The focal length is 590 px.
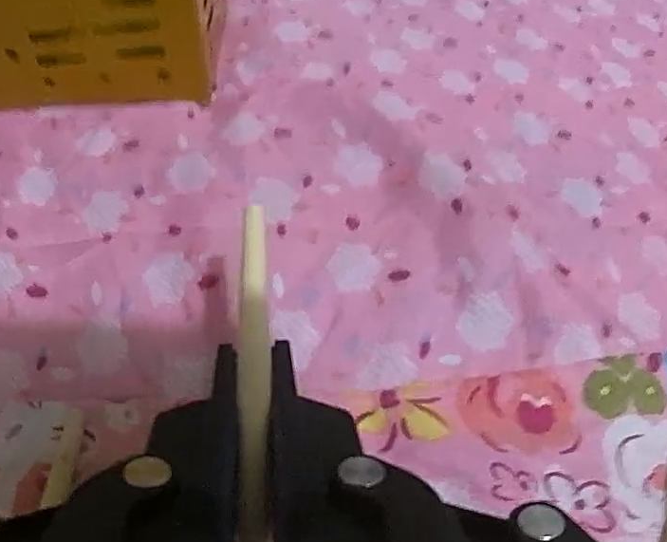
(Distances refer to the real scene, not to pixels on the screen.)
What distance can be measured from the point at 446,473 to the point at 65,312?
10.7cm

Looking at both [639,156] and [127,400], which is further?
[639,156]

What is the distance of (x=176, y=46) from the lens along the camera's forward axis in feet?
0.60

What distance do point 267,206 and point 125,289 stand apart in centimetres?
4.8

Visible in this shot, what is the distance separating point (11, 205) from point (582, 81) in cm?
22.1

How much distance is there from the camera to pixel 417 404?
139 millimetres

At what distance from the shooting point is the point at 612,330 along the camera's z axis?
0.15 m

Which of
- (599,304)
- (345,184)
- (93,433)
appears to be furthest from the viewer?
(345,184)

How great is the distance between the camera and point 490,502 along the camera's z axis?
0.411 ft

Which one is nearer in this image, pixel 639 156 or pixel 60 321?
pixel 60 321

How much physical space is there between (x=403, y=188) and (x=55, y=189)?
0.11 m

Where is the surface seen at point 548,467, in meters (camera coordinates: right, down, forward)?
(0.053, 0.048, 0.130)

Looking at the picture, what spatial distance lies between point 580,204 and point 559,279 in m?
0.03

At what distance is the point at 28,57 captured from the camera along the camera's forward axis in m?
0.18

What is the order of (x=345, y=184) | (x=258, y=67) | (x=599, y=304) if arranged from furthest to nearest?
(x=258, y=67) → (x=345, y=184) → (x=599, y=304)

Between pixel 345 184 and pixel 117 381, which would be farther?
pixel 345 184

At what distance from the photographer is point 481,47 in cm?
22.5

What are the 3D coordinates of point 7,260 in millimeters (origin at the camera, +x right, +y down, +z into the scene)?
(-97, -1, 156)

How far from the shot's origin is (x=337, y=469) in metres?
0.08

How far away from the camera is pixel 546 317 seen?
0.504 ft

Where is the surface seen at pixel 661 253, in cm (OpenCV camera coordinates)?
(10.7, -0.3, 16.8)

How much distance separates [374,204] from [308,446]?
0.328ft

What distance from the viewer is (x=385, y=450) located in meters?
0.13
